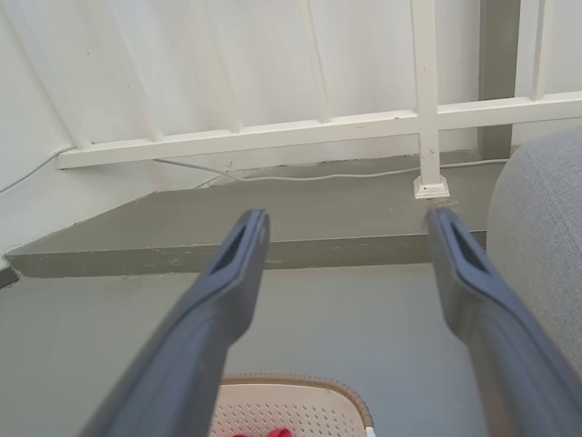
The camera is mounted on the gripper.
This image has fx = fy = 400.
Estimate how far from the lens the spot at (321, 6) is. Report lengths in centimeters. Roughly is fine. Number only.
88
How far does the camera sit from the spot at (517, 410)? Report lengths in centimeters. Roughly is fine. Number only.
6
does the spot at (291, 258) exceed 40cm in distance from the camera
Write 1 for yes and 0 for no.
1
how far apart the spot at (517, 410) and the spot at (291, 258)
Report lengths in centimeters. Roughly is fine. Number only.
78
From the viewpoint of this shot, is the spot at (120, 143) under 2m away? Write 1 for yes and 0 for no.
1
